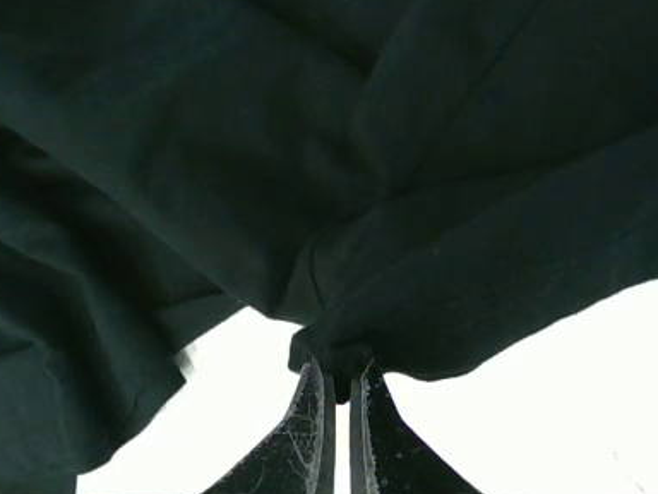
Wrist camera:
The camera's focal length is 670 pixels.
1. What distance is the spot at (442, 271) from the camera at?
7.0 inches
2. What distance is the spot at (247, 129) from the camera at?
9.3 inches
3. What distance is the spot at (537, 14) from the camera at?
8.2 inches
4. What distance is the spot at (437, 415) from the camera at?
9.9 inches
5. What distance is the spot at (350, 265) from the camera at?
8.7 inches
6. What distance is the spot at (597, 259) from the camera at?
7.5 inches
